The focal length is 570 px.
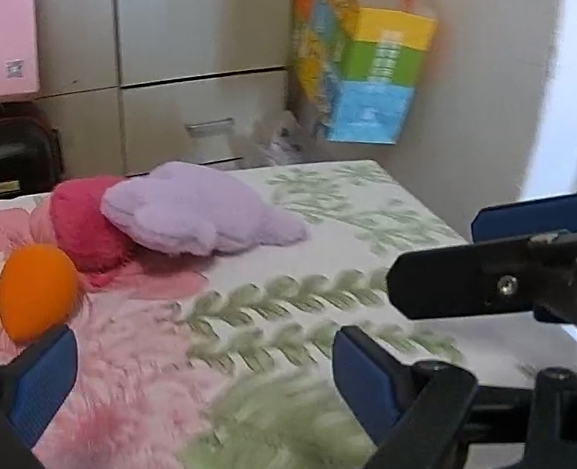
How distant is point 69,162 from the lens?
1.031 metres

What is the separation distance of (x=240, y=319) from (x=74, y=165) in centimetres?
85.8

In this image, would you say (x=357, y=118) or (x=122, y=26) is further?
(x=122, y=26)

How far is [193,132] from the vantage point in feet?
3.700

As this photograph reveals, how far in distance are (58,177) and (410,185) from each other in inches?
21.52

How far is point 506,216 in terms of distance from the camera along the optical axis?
7.87 inches

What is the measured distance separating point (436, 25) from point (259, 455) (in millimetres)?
627

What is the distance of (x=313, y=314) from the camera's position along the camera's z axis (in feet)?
0.990

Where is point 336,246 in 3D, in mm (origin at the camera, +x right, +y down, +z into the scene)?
(30, 7, 361)

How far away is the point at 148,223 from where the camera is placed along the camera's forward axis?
282 millimetres

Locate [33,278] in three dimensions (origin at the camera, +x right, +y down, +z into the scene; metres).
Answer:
(-0.122, 0.022, 0.257)

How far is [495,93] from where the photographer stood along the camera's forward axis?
2.042 feet

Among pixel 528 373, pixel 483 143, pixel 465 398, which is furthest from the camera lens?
pixel 483 143

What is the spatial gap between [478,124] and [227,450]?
0.552 meters

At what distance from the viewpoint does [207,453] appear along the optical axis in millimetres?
223

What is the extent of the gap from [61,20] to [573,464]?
3.297ft

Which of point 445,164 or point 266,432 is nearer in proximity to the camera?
point 266,432

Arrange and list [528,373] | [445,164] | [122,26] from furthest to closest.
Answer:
1. [122,26]
2. [445,164]
3. [528,373]

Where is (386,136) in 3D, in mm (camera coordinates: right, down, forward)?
(139, -135, 791)

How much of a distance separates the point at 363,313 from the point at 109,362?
5.30 inches

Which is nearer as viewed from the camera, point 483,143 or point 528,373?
point 528,373

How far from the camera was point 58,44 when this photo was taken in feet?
2.970

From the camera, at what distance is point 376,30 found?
26.44 inches
